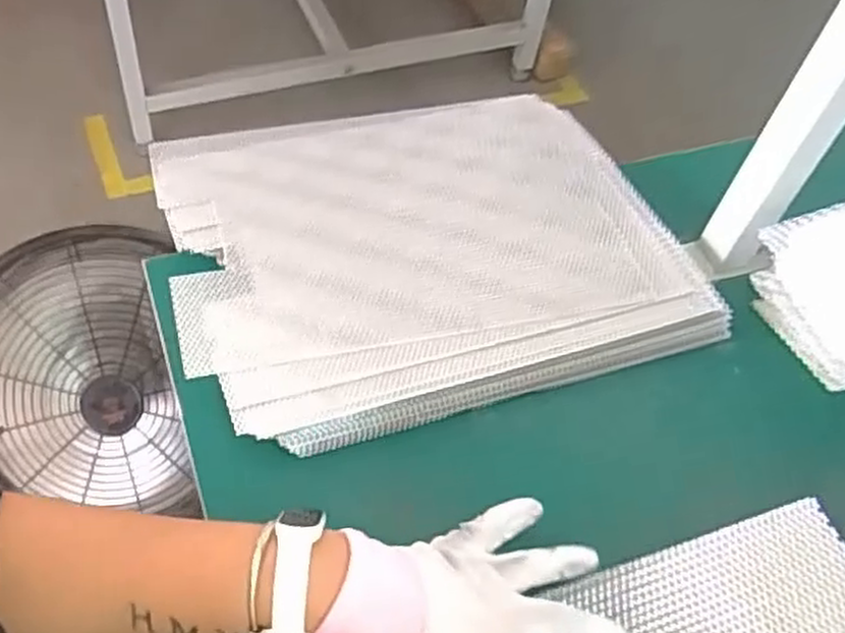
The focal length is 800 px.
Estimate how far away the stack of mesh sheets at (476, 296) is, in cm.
60.4
